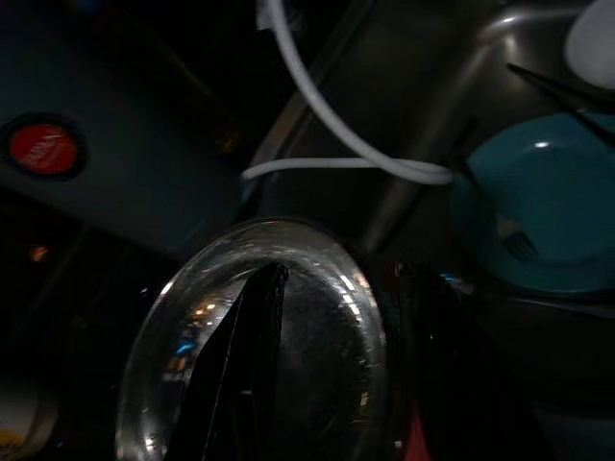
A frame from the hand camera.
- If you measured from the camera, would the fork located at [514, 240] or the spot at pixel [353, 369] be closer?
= spot at pixel [353, 369]
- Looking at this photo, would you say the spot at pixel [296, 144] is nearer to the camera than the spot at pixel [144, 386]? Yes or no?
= no
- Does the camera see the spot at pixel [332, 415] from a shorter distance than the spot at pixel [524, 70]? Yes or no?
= yes
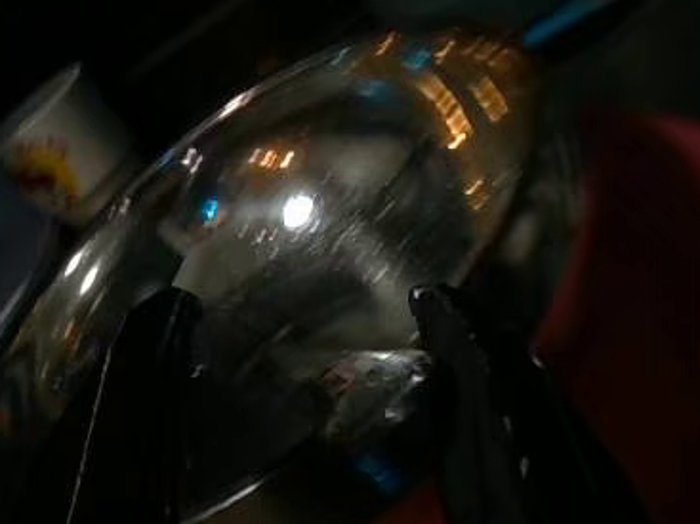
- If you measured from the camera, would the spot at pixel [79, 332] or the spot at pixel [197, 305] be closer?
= spot at pixel [197, 305]
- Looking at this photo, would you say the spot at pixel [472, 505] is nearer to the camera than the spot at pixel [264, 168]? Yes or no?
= yes
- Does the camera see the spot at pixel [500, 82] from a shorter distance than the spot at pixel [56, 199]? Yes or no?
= yes
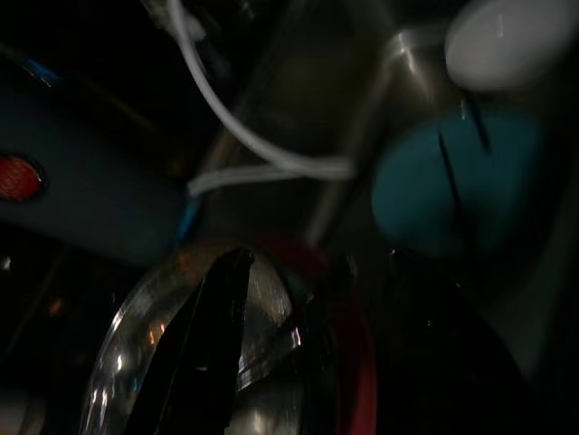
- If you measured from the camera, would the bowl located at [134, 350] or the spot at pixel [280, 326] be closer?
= spot at pixel [280, 326]
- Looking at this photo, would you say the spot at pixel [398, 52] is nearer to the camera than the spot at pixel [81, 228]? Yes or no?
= no
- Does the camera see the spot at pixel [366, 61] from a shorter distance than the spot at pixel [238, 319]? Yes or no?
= no
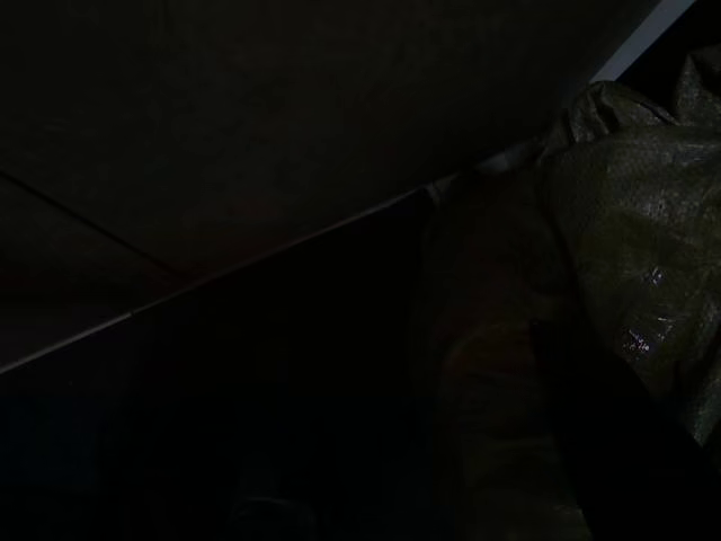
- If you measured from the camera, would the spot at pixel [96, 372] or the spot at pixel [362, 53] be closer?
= spot at pixel [362, 53]
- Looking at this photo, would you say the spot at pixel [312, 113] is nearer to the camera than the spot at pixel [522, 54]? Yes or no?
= yes
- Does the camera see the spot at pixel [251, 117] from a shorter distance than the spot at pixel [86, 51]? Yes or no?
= no
